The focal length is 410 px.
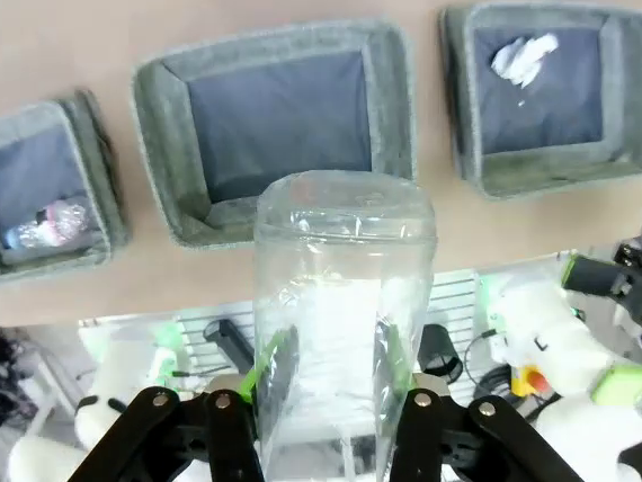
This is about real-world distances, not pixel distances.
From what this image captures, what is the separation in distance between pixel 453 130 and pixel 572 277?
31.1cm

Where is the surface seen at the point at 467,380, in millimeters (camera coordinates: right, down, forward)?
(337, 316, 857)

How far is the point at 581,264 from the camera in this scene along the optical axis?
208 mm

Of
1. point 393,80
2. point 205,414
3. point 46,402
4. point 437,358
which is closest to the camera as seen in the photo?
point 205,414

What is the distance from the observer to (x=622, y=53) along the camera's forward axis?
40.7cm

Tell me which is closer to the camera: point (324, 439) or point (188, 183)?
point (324, 439)

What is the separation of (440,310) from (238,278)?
417 millimetres

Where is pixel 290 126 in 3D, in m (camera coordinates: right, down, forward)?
(-0.036, -0.135, 0.470)

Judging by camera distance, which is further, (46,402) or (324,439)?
(46,402)

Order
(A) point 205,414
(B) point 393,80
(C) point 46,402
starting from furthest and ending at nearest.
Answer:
(C) point 46,402
(B) point 393,80
(A) point 205,414

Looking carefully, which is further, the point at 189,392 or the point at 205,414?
the point at 189,392

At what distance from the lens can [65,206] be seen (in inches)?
18.16

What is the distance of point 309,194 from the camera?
0.367 feet

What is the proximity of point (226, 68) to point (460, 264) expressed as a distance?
1.331 ft

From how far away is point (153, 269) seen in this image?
554 mm

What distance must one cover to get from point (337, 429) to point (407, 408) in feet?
0.064

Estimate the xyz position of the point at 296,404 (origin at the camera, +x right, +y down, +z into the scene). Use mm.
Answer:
(-6, 43, 101)

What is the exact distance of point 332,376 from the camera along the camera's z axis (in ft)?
0.321

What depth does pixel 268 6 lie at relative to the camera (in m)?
0.408

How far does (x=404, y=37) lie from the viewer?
35.4 cm

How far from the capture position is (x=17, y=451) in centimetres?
45.0

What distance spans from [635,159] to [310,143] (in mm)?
452

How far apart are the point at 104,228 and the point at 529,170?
544 millimetres
